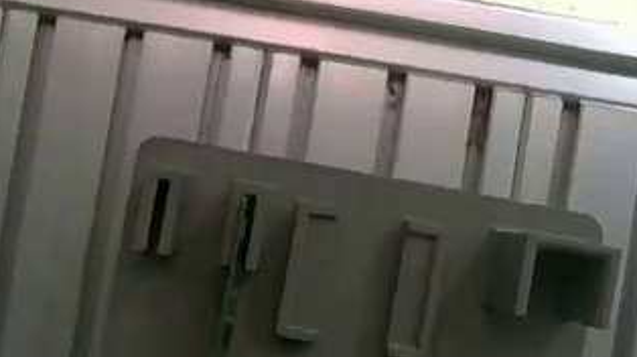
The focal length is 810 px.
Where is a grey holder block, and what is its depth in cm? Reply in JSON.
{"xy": [552, 276], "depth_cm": 34.9}
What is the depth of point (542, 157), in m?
0.359
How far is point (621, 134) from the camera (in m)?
0.360
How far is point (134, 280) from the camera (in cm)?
35.0
